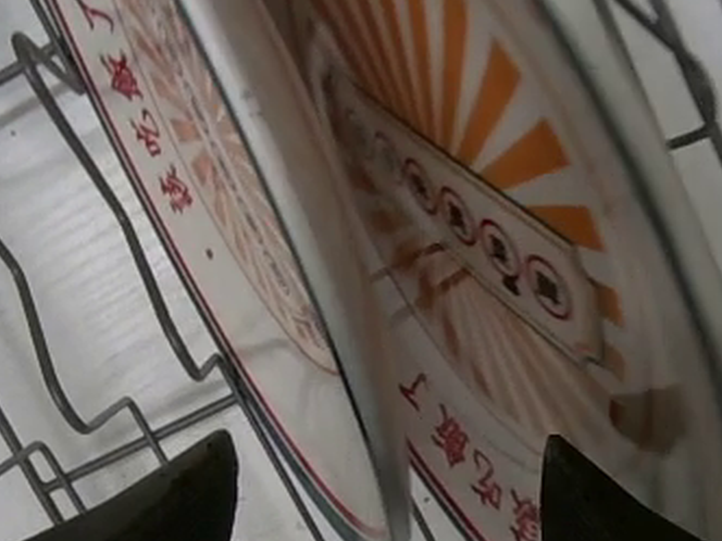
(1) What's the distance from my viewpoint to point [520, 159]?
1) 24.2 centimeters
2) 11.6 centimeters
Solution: 2
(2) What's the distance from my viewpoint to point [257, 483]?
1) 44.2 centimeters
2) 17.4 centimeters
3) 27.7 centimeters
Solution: 3
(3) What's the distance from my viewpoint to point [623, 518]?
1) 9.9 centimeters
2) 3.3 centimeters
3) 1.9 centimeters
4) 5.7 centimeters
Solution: 1
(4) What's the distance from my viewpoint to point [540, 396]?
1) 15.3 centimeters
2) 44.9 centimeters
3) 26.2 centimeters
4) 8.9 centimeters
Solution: 1
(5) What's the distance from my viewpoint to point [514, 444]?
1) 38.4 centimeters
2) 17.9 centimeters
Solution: 2
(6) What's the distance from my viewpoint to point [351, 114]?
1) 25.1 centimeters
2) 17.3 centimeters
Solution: 2
